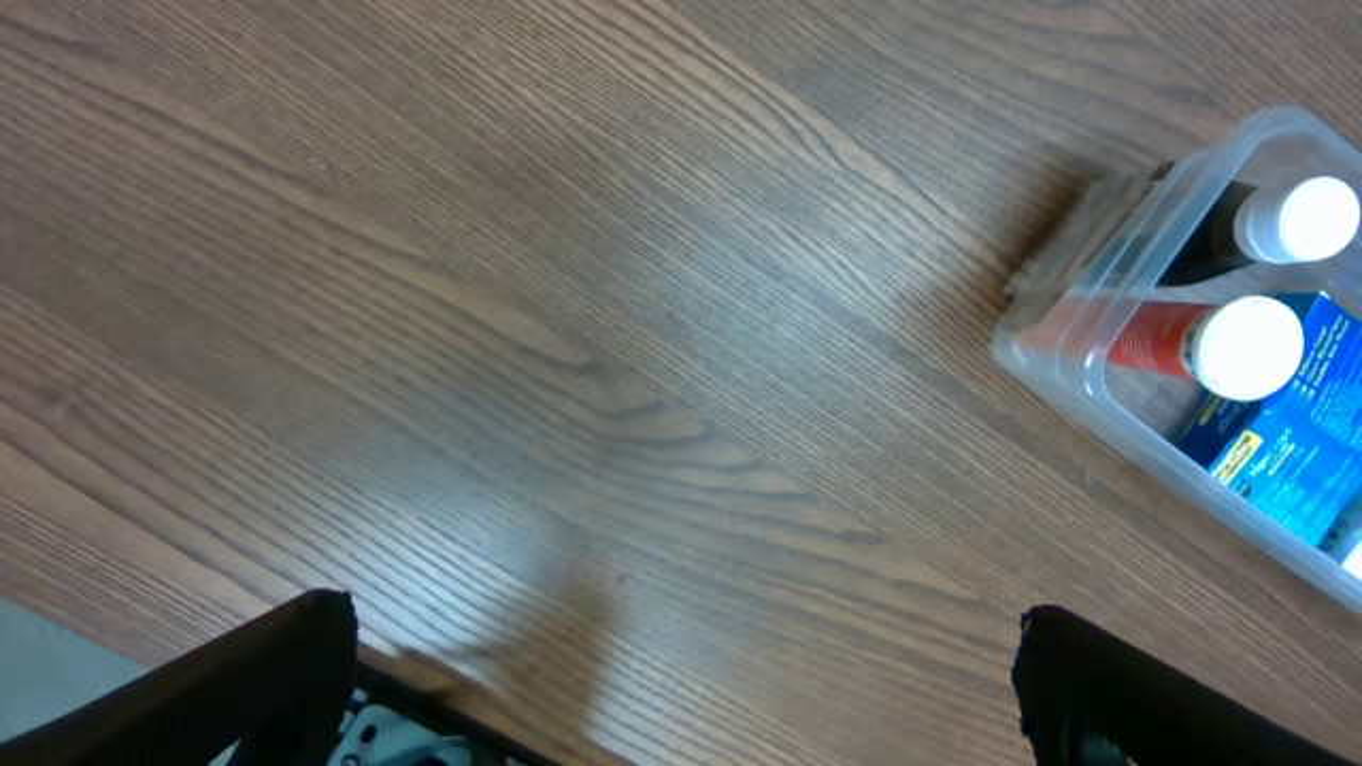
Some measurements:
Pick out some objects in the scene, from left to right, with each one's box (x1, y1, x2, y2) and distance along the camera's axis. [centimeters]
- clear plastic container: [994, 109, 1362, 611], 29.4 cm
- red bottle with white cap: [1107, 296, 1305, 402], 22.4 cm
- black bottle with white cap: [1160, 177, 1362, 287], 24.3 cm
- blue box: [1179, 294, 1362, 557], 34.4 cm

